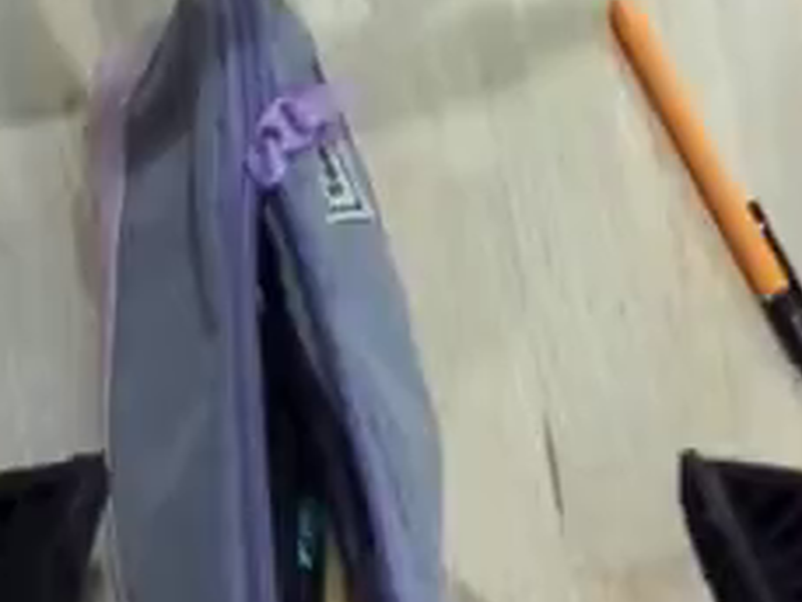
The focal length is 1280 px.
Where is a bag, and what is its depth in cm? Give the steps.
Position in the image: (278, 502)
Opposite edges: (105, 392), (423, 376)
Size in the image = √((423 - 105)² + (392 - 376)²) = 318 px
Real size ≈ 7.8 cm
Distance = focal length · real size / size in the image = 1280 · 7.8 / 318 = 31.4 cm
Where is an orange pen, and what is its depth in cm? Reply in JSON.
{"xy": [737, 215], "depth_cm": 42.7}
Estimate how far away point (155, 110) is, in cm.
33.5
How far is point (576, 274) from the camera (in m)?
0.417
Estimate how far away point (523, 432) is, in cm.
40.3
